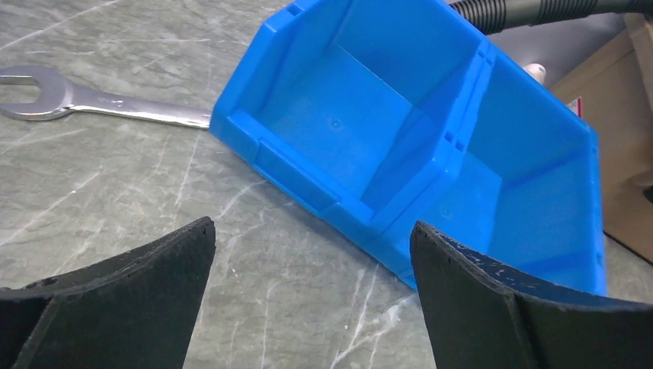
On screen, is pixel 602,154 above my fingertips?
yes
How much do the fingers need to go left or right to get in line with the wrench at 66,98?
left by 198 mm
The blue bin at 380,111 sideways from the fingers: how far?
right by 67 mm
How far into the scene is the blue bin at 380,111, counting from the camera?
387 mm
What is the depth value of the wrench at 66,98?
257 mm
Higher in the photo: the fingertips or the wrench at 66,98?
the wrench at 66,98
